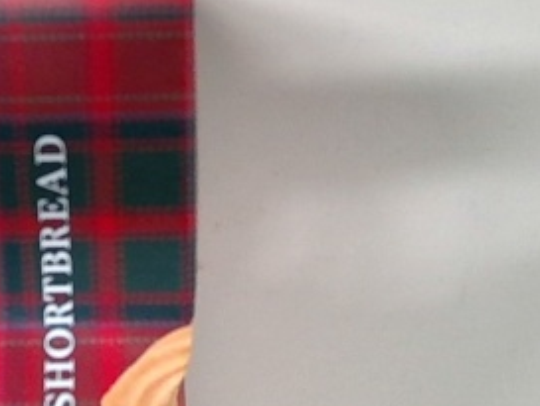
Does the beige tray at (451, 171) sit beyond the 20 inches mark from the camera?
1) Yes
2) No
2) No
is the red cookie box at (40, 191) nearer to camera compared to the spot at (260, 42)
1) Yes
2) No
1) Yes
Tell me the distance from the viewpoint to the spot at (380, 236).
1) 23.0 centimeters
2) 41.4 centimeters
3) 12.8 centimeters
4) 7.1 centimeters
1) 23.0 centimeters
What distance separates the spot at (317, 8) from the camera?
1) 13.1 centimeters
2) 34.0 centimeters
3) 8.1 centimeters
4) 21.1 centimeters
4) 21.1 centimeters
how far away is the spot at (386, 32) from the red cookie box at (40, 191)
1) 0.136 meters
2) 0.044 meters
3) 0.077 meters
1) 0.136 meters
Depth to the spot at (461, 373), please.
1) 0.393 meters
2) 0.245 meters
2) 0.245 meters
